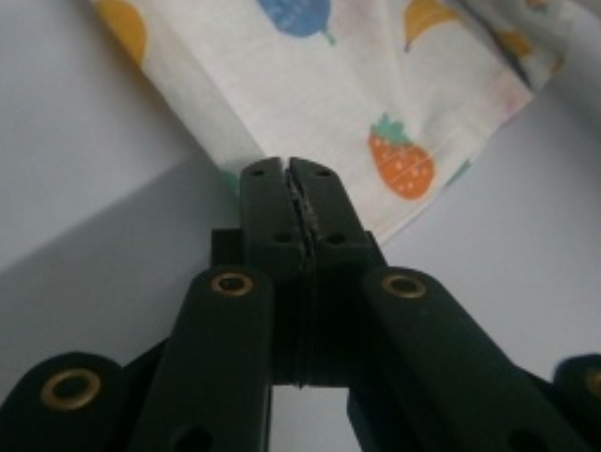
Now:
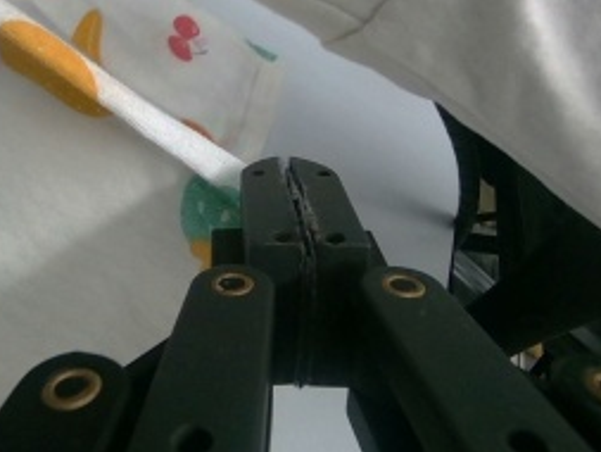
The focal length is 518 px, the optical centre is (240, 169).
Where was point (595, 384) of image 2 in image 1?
on the gripper
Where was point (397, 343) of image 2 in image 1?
on the gripper
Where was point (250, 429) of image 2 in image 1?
on the gripper
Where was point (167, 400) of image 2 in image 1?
on the gripper
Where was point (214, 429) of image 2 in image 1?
on the gripper
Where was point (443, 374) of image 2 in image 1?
on the gripper
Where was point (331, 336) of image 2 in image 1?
on the gripper
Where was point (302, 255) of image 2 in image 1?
on the gripper
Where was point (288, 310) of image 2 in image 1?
on the gripper
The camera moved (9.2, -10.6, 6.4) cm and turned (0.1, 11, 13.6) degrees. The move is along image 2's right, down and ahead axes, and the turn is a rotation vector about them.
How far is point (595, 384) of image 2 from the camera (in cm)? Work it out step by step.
In image 1: it moves with the camera, so can't triangulate
Depth by eye ≈ 5.7 cm
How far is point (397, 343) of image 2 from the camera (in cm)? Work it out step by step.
In image 1: it moves with the camera, so can't triangulate
Depth by eye ≈ 6.2 cm
